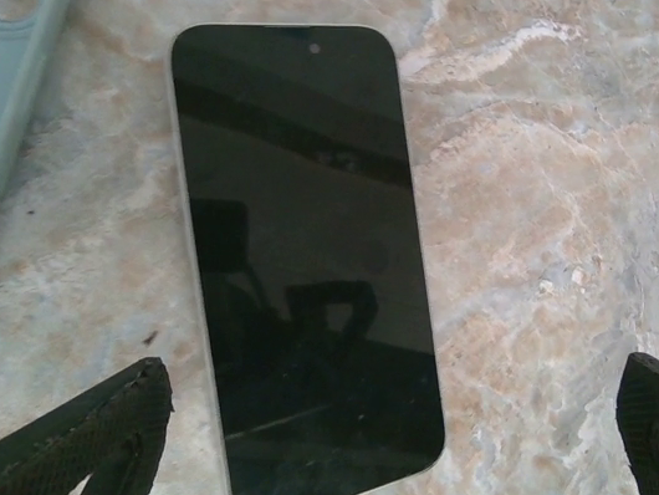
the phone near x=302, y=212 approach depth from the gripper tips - 6 cm
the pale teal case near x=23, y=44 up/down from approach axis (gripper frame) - Up 5 cm
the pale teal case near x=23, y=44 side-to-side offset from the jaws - Left 10 cm
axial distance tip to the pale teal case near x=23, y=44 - 7 cm
